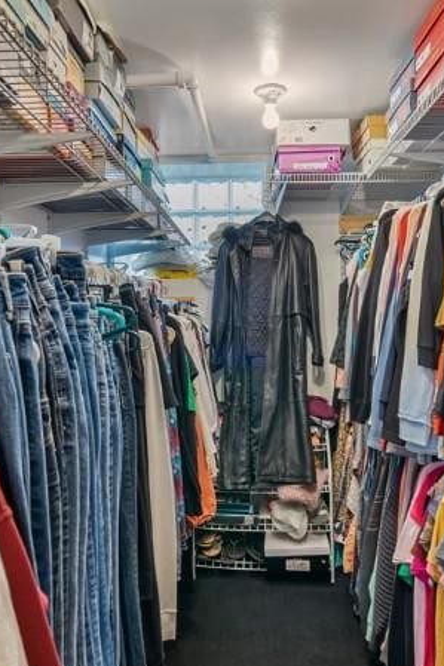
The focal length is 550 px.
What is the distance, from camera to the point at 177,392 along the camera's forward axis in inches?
85.1

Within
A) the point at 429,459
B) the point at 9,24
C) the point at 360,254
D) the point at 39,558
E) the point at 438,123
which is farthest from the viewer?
the point at 360,254

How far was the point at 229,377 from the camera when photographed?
3.09 meters

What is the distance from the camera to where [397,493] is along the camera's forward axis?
188 cm

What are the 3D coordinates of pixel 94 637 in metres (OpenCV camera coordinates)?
(-0.21, 0.51, 0.96)

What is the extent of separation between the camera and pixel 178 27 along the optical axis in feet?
6.81

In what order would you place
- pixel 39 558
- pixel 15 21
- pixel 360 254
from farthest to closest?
1. pixel 360 254
2. pixel 15 21
3. pixel 39 558

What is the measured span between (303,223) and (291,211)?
11 cm

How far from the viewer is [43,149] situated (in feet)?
5.19

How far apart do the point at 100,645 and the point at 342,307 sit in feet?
7.09

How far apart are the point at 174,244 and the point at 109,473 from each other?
96.5 inches

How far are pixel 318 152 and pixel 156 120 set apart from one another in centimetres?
95

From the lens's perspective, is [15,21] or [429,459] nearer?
[15,21]

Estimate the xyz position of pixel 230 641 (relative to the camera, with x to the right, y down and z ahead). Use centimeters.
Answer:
(4, 128, 235)

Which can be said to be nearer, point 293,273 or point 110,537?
point 110,537

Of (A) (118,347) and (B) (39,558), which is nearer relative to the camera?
(B) (39,558)

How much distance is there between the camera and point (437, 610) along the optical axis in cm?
153

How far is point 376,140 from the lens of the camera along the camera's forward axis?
2.58 m

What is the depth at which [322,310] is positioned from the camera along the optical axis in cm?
325

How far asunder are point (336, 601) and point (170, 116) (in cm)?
261

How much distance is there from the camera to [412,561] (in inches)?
62.8

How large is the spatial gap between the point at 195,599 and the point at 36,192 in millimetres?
2011

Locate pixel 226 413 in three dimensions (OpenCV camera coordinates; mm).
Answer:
(29, 442, 3086)
